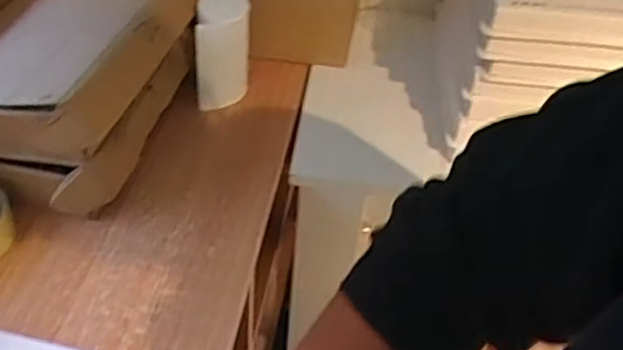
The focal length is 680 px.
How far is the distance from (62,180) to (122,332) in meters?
0.18

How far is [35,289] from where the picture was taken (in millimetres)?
669

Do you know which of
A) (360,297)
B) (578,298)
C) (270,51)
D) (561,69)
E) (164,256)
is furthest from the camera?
(270,51)

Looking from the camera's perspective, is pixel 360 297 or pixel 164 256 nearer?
pixel 360 297

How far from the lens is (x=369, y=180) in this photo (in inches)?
33.15

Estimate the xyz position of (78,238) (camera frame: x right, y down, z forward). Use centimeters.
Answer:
(-25.7, 7.1, 72.4)

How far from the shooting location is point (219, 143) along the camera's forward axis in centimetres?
86.2

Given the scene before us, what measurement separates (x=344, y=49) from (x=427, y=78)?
12.8cm

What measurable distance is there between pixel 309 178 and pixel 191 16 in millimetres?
271

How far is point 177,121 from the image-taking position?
2.780 feet

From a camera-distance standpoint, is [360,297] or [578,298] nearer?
[578,298]

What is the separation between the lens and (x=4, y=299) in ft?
2.20

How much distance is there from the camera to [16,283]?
2.221ft

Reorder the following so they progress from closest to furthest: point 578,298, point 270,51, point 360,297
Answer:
point 578,298 → point 360,297 → point 270,51

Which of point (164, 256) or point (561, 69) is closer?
point (164, 256)

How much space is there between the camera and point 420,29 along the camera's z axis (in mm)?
1102

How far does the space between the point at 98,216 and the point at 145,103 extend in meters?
0.15

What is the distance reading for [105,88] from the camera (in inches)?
26.56

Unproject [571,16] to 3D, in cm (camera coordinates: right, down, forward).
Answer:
(26.8, -16.7, 75.0)

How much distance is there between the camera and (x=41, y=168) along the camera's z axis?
0.70 m

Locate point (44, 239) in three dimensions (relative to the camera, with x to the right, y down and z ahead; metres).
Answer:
(-0.292, 0.072, 0.714)

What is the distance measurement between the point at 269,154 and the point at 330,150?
0.257 feet

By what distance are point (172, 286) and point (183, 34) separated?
14.37 inches
